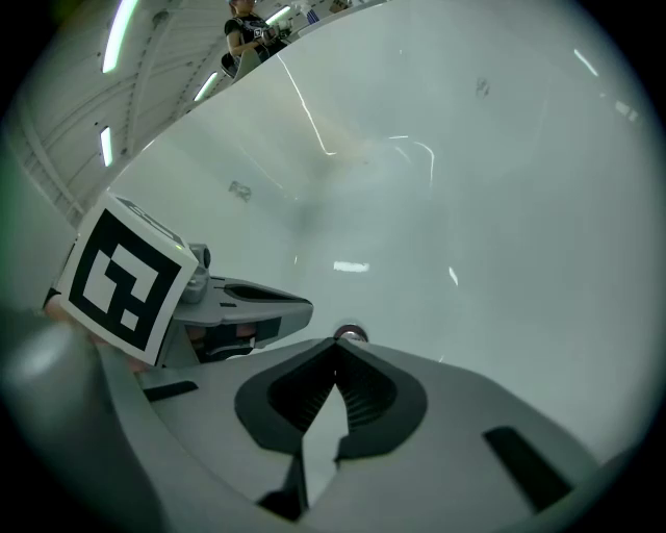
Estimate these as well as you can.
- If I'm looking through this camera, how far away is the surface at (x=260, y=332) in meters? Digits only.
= 0.115
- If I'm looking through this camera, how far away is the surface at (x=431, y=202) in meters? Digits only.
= 0.290
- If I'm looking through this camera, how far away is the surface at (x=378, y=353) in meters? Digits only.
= 0.082
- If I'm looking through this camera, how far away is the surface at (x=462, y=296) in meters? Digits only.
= 0.193
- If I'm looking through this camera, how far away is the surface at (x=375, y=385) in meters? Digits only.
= 0.065
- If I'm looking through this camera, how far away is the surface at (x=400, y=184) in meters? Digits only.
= 0.358
